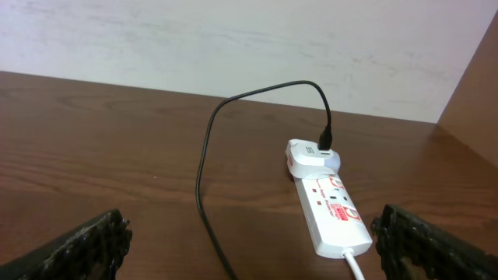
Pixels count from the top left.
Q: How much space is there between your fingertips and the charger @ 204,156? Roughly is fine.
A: 28 centimeters
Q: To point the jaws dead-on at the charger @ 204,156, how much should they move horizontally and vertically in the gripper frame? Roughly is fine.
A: 6 centimeters to the left, 10 centimeters down
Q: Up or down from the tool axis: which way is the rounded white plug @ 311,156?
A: down
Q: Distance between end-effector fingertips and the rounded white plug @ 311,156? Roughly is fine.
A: 26 centimeters
